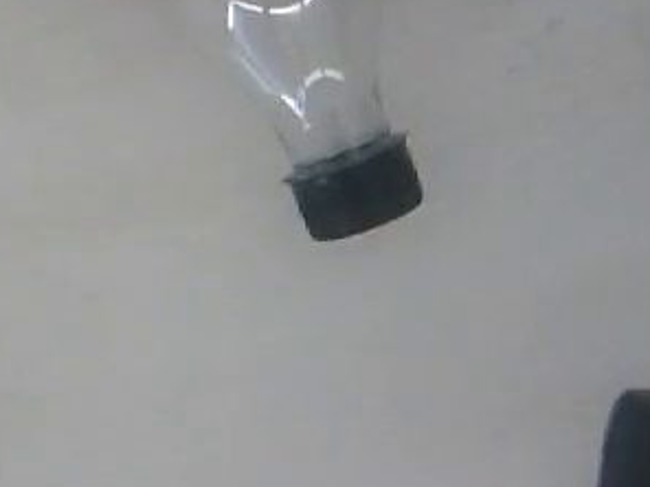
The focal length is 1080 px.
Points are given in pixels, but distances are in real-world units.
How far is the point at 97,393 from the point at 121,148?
0.242ft

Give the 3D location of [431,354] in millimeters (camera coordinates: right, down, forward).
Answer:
(30, 32, 317)

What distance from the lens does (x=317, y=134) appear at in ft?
0.91

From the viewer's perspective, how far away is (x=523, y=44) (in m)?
0.31

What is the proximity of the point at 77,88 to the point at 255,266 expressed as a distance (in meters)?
0.07

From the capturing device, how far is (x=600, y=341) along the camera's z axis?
12.48 inches

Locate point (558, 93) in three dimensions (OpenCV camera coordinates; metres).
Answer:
(0.063, -0.041, 0.310)

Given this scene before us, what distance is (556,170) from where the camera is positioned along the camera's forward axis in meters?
0.31

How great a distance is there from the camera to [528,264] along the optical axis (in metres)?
0.32

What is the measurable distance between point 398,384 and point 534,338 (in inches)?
1.58

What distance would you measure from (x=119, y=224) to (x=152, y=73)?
0.147ft

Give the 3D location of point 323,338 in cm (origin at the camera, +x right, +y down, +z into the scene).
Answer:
(0.0, 2.8, 31.6)

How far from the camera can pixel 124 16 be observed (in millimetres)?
306

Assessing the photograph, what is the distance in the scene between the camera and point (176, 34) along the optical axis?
1.006ft

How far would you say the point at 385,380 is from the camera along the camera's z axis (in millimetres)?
317

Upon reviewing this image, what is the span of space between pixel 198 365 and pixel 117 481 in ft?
0.14

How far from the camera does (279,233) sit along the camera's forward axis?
31.3 centimetres

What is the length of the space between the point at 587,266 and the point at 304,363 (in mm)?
83
